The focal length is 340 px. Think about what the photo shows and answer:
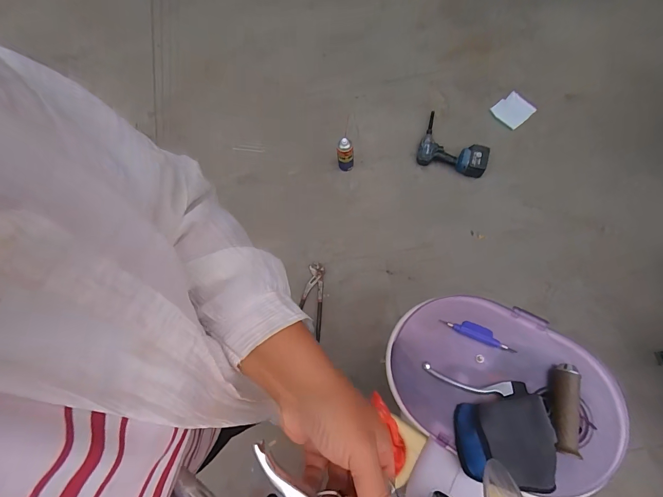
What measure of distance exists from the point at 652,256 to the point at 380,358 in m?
1.133

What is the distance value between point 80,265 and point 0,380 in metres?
0.055

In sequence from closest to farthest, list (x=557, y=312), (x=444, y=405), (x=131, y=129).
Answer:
(x=131, y=129) < (x=444, y=405) < (x=557, y=312)

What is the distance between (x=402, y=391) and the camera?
2.053 feet

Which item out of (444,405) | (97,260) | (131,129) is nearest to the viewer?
(97,260)

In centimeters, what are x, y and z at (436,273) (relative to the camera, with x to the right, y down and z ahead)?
(41.4, 10.0, 135.6)

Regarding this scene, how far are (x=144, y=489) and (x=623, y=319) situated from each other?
154.7 cm

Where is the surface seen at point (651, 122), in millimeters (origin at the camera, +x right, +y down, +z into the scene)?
(1470, -579, 1579)

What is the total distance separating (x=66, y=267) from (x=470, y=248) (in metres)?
1.395

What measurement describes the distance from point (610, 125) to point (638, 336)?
1.025 m

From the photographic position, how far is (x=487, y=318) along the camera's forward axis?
2.066ft

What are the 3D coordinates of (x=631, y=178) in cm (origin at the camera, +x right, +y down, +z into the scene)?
(145.1, -33.6, 166.2)

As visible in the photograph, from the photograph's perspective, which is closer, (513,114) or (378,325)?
(378,325)

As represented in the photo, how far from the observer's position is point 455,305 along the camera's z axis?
0.647 m

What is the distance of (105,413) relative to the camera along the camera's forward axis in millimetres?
180

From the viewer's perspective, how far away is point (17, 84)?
171 millimetres

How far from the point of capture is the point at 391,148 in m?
1.486

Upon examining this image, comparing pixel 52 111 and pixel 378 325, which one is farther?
pixel 378 325

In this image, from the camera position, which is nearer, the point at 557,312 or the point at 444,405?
the point at 444,405

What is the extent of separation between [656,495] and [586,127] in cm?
149.7

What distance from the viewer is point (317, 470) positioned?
0.974ft

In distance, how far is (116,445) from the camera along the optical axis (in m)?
0.186

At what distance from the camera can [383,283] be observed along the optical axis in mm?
1347
